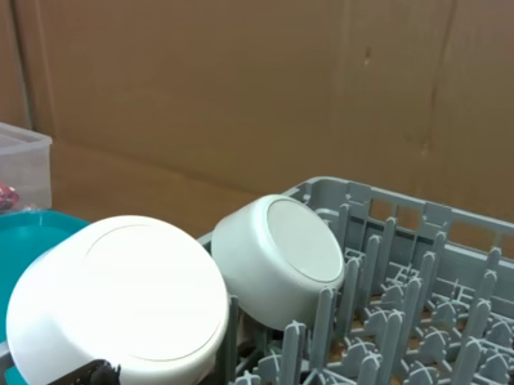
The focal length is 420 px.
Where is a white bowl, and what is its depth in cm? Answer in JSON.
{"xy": [119, 300], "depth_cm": 22.0}
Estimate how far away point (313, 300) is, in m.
0.31
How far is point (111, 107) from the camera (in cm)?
79.6
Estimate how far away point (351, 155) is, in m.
0.62
